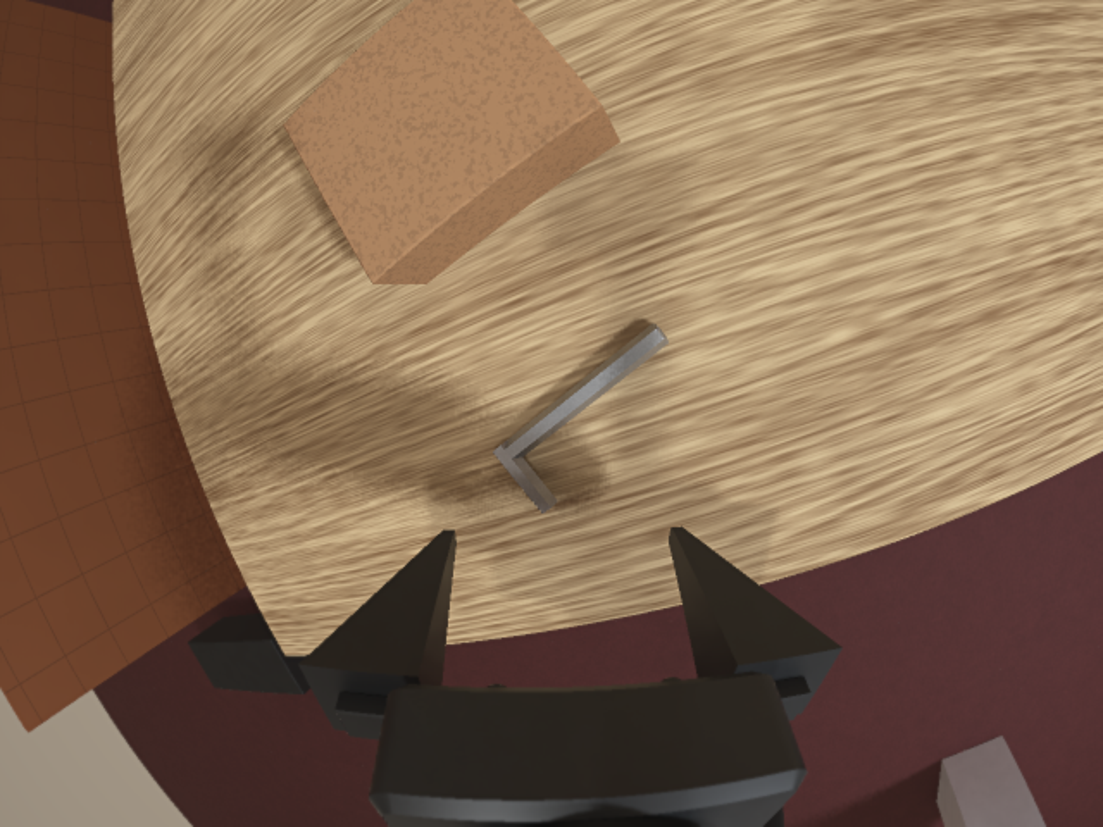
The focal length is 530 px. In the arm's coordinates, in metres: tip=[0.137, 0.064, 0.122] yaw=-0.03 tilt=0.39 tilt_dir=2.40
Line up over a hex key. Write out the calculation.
Hex key: at (571, 409)
Spot straight below the gripper: (588, 492)
Error right in the image ≈ -0.006 m
Error up in the image ≈ 0.034 m
Image right, in the arm's axes = (cos(yaw), sin(yaw)) = (cos(-0.03), sin(-0.03)) = (1.000, -0.030)
Image up, in the arm's axes = (-sin(yaw), cos(yaw)) = (0.030, 1.000)
Move = error right · image right + error up · image up = -0.006 · (1.000, -0.030) + 0.034 · (0.030, 1.000) = (-0.005, 0.034) m
New position = tip + move = (0.137, 0.064) + (-0.005, 0.034) = (0.132, 0.098) m
Length of the move = √((-0.005)² + 0.034²) = 0.034 m
Lined up already (within 0.02 m)? 0.034 ≥ 0.02, so no
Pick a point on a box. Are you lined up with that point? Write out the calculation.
Box: at (443, 133)
Spot straight below the gripper: (588, 492)
Error right in the image ≈ -0.040 m
Error up in the image ≈ 0.125 m
Image right, in the arm's axes = (cos(yaw), sin(yaw)) = (cos(-0.03), sin(-0.03)) = (1.000, -0.030)
Image up, in the arm's axes = (-sin(yaw), cos(yaw)) = (0.030, 1.000)
Move = error right · image right + error up · image up = -0.040 · (1.000, -0.030) + 0.125 · (0.030, 1.000) = (-0.036, 0.126) m
New position = tip + move = (0.137, 0.064) + (-0.036, 0.126) = (0.101, 0.190) m
Length of the move = √((-0.036)² + 0.126²) = 0.131 m
Lined up (within 0.02 m)? 0.131 ≥ 0.02, so no
